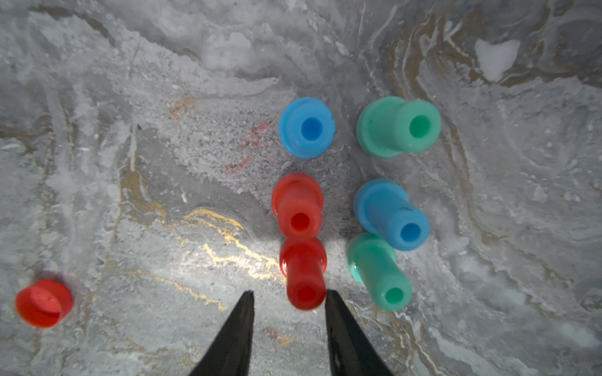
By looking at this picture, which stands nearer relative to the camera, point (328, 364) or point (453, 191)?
point (453, 191)

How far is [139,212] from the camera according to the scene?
11.9 centimetres

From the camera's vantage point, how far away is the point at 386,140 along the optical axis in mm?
85

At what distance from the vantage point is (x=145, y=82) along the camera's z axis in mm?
104

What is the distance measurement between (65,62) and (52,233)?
8.8 centimetres

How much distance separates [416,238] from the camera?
0.273 ft

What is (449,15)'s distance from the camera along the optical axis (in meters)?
0.099

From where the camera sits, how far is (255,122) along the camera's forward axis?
10.8 centimetres

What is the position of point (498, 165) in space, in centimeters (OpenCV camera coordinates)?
(11.2, -0.9, 11.4)

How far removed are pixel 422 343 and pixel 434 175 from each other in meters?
0.106

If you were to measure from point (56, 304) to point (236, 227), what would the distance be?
123 millimetres

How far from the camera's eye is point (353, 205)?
0.374 feet

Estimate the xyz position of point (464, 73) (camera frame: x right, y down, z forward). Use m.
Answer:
(0.086, -0.051, 0.104)

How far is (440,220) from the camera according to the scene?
0.121 metres

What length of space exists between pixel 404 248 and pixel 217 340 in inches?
2.94

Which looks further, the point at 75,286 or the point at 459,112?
the point at 75,286

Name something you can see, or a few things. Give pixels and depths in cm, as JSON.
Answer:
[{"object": "loose red cap", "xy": [44, 303], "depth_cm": 13.0}]
